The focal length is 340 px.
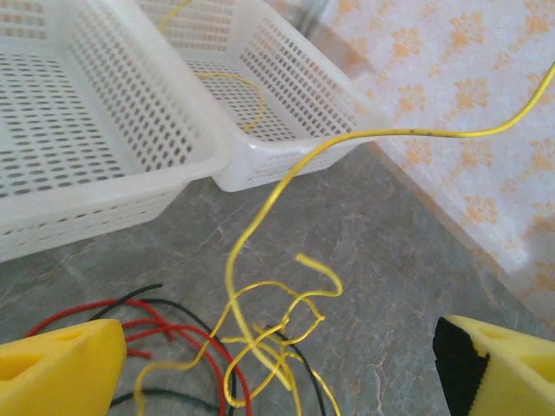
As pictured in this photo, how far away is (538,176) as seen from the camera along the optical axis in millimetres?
499

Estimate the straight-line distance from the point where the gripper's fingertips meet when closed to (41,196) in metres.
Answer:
0.154

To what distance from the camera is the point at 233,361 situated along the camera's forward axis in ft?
0.871

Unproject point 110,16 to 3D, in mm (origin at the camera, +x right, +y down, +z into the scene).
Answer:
(-168, -199, 349)

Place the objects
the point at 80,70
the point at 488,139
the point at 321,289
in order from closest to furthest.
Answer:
the point at 321,289 < the point at 80,70 < the point at 488,139

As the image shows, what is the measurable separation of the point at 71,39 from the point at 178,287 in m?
0.326

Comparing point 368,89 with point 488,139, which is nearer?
point 488,139

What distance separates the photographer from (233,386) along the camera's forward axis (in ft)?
0.839

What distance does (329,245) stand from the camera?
0.404m

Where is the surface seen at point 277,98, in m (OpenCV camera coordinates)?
(0.006, -0.178, 0.547)

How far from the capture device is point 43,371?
2.60 inches

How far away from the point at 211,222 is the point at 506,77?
18.78 inches

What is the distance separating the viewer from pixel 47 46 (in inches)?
15.83

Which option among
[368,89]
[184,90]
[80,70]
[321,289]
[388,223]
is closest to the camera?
[184,90]

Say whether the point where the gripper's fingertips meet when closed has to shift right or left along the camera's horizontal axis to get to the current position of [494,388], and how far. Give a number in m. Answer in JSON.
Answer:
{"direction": "right", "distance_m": 0.043}

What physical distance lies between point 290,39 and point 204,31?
0.139 meters

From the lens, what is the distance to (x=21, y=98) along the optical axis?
343mm

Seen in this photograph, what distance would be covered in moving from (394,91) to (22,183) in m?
0.574

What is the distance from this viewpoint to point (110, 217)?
257 mm

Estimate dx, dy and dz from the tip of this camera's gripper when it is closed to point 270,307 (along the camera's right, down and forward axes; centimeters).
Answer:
(-0.4, 5.7, 22.3)

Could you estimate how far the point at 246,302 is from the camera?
0.310 meters

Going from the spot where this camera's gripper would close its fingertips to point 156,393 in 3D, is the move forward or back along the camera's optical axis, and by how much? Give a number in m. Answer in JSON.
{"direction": "forward", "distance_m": 0.140}

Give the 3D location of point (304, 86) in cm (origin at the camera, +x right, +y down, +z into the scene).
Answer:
(4.8, -18.6, 51.6)

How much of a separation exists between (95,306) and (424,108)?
571 mm

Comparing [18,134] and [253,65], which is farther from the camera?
[253,65]

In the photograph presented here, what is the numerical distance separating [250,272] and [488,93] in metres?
0.461

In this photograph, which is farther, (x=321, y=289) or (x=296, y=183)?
(x=296, y=183)
